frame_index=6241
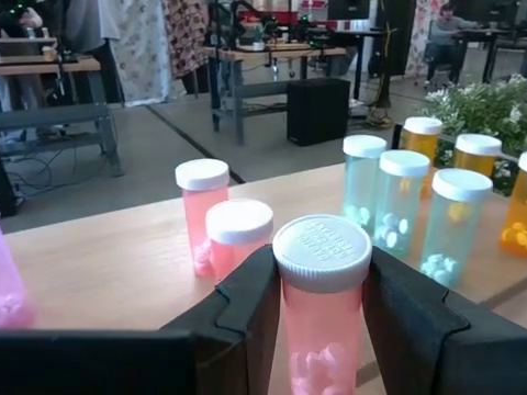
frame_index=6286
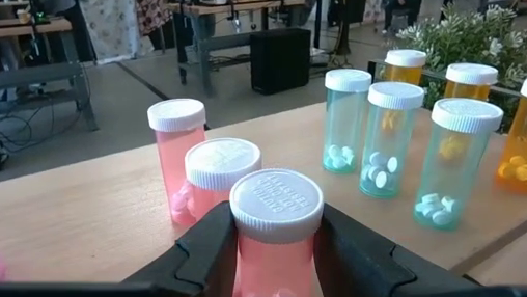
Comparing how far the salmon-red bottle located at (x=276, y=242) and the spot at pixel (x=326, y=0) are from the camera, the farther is the spot at pixel (x=326, y=0).
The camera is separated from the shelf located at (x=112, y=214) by 18.5 cm.
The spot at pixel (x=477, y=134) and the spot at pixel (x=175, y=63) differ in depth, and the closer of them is the spot at pixel (x=477, y=134).
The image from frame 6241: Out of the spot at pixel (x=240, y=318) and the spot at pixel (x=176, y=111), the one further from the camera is the spot at pixel (x=176, y=111).
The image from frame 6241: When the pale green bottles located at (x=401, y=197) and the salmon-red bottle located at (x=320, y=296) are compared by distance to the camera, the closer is the salmon-red bottle.
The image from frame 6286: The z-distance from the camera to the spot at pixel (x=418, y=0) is 524.8 cm.
